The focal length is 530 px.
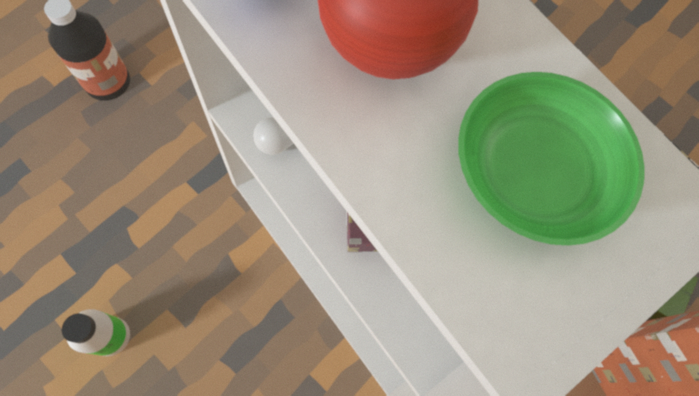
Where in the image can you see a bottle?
(96, 332)

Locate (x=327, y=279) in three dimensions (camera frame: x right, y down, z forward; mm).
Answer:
(-28, 103, 678)

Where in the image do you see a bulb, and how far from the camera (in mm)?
(271, 137), 476 mm

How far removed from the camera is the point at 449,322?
0.257 m

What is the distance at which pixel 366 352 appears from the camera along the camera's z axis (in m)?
0.651

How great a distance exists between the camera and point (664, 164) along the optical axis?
0.961 ft

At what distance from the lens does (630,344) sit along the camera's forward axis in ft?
1.875

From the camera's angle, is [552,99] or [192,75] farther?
[192,75]

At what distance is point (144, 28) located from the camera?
802 mm

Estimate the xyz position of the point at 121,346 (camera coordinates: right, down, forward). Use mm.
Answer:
(-272, 178, 637)

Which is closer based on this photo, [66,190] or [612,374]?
[612,374]

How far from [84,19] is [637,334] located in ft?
2.398

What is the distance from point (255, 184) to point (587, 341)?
525mm

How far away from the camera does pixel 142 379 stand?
0.637m

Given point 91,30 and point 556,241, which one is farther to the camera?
point 91,30

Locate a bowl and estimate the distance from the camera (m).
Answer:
(551, 158), 0.285 m

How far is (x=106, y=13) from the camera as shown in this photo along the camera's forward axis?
31.76 inches

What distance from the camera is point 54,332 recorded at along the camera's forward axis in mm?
649

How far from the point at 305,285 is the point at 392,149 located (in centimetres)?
43.2

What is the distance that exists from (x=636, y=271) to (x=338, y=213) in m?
0.270
